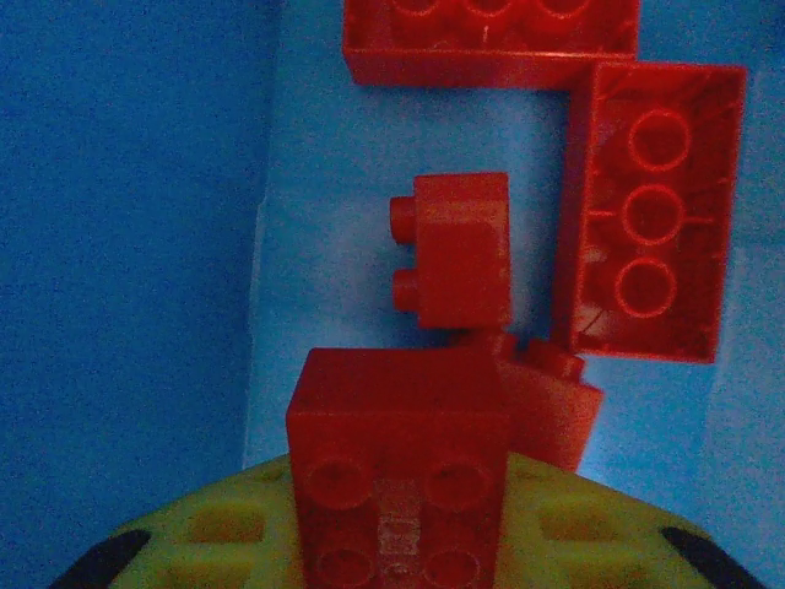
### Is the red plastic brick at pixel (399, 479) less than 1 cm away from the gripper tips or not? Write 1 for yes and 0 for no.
0

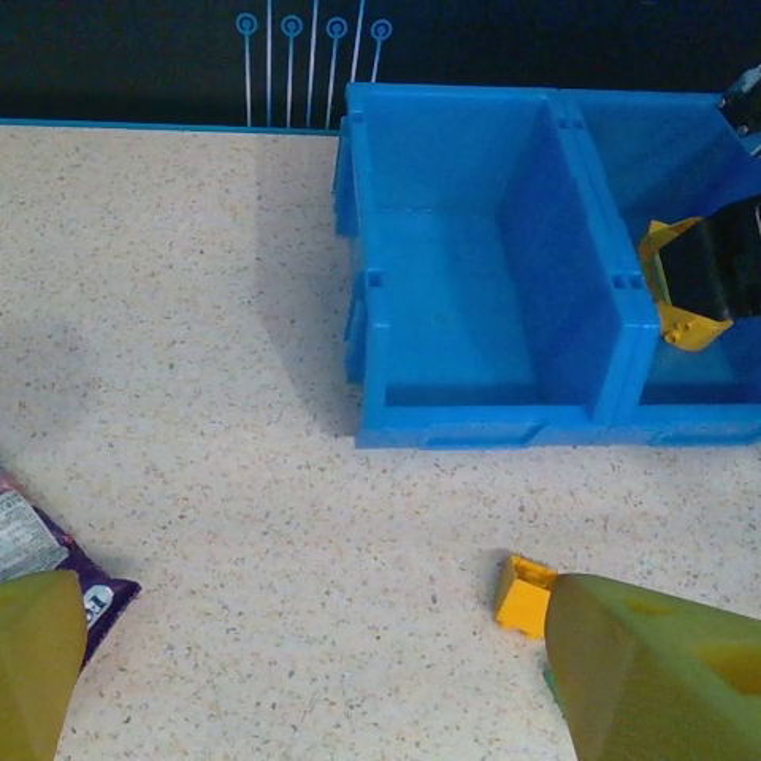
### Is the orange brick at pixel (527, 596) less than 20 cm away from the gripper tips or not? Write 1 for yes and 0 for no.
0

